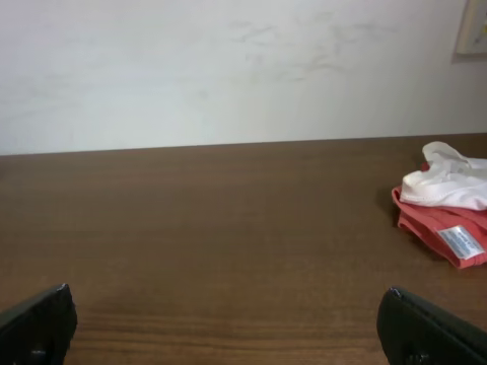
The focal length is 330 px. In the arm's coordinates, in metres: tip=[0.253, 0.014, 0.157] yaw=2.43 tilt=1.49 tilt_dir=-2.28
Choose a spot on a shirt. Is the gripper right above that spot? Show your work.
Shirt: at (481, 231)
Going straight down, the gripper lands: below the image
Gap right in the image ≈ 0.249 m
Gap up in the image ≈ 0.201 m
Image right, in the arm's axes = (cos(yaw), sin(yaw)) = (cos(2.43), sin(2.43)) = (-0.757, 0.653)
Image up, in the arm's axes = (-sin(yaw), cos(yaw)) = (-0.653, -0.757)
Move = gap right * image right + gap up * image up = 0.249 * (-0.757, 0.653) + 0.201 * (-0.653, -0.757) = (-0.320, 0.010) m
Target = tip + move = (0.253, 0.014) + (-0.320, 0.010) = (-0.067, 0.024) m
Length of the move = sqrt((-0.320)^2 + 0.010^2) = 0.320 m
Lined up (within 0.02 m)? 0.320 >= 0.02, so no
